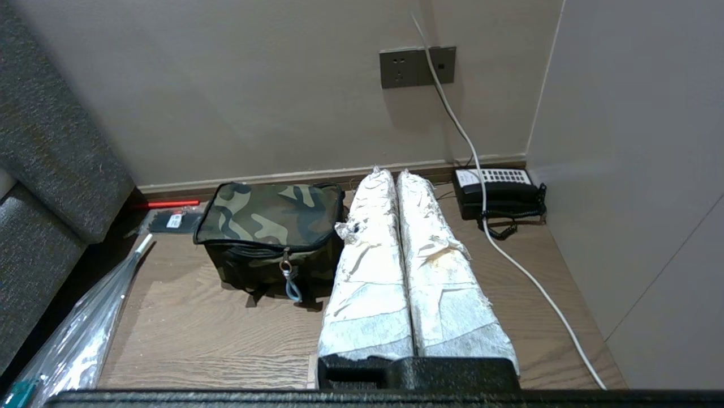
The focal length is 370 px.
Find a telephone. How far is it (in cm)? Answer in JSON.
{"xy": [516, 199], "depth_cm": 94.5}
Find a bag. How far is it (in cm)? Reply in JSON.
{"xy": [264, 234], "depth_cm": 78.9}
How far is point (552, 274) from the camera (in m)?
0.840
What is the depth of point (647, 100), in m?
0.569
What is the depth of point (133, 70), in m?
0.853
